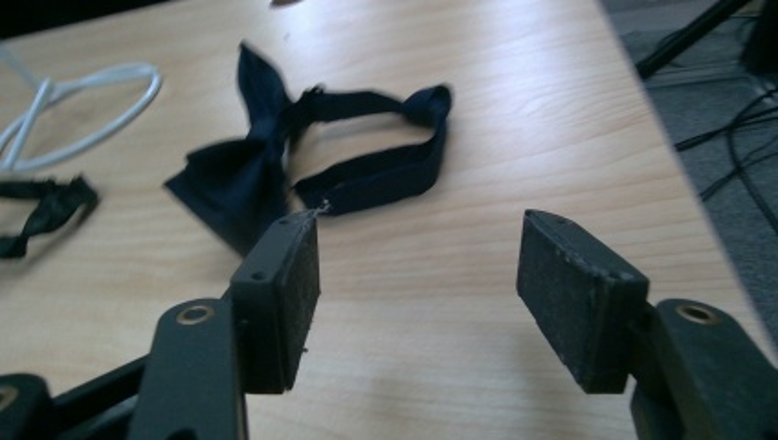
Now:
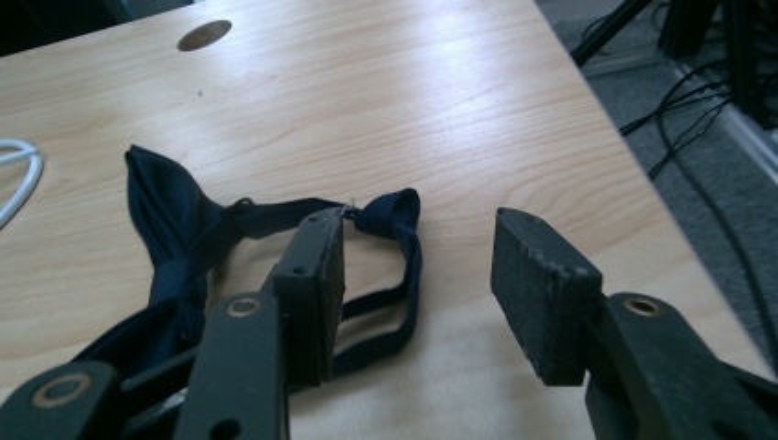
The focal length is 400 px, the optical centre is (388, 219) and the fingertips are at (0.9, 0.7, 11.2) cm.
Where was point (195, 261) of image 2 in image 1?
[279, 122]
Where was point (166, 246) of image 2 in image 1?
[260, 107]
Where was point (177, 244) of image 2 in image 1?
[266, 111]
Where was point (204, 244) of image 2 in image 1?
[286, 115]
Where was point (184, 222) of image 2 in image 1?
[273, 97]
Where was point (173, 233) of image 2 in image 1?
[265, 102]
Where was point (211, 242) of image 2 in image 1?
[291, 116]
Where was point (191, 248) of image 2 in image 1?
[277, 113]
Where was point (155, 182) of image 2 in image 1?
[254, 69]
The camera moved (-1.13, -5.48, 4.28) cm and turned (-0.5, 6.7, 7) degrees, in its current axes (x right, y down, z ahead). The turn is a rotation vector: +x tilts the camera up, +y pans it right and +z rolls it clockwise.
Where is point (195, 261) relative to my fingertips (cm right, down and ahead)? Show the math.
Same point in image 1: (279, 122)
Lens distortion: small
With the camera's turn undone = (279, 122) rotated by (0.5, -6.7, -7) degrees = (215, 132)
Parallax in y = 132 − 261 = -129 px
Pixels from centre = 132 − 219 = -87 px
Depth = (focal length × move down − pixels from centre × move ahead) ÷ parallax = (400 × (-5.48) − (-87) × 4.28) ÷ (-129) = (-2192 − (-372.36)) ÷ (-129) = -1819.64 ÷ (-129) = 14.1 cm
Right of the camera = (x − centre x) × depth ÷ focal length = (195 − 388) × 14.1 ÷ 400 = -6.8 cm
Down from the camera = (y − centre y) × depth ÷ focal length = (261 − 219) × 14.1 ÷ 400 = 1.5 cm
From the fingertips = (right, down, depth) − fingertips = (-6.8, 1.5, 14.1) − (0.9, 0.7, 11.2) = (-7.7, 0.8, 2.9) cm
Would closing now pinch that exact spot? no
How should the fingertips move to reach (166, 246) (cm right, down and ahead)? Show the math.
Same point in image 1: (260, 107)
Lens distortion: small
With the camera's turn undone = (260, 107) rotated by (0.5, -6.7, -7) degrees = (192, 118)
Parallax in y = 118 − 246 = -128 px
Pixels from centre = 118 − 219 = -101 px
Depth = (focal length × move down − pixels from centre × move ahead) ÷ parallax = (400 × (-5.48) − (-101) × 4.28) ÷ (-128) = (-2192 − (-432.28)) ÷ (-128) = -1759.72 ÷ (-128) = 13.7 cm
Right of the camera = (x − centre x) × depth ÷ focal length = (166 − 388) × 13.7 ÷ 400 = -7.6 cm
Down from the camera = (y − centre y) × depth ÷ focal length = (246 − 219) × 13.7 ÷ 400 = 0.9 cm
From the fingertips = (right, down, depth) − fingertips = (-7.6, 0.9, 13.7) − (0.9, 0.7, 11.2) = (-8.5, 0.2, 2.5) cm
Would closing now pinch that exact spot? no
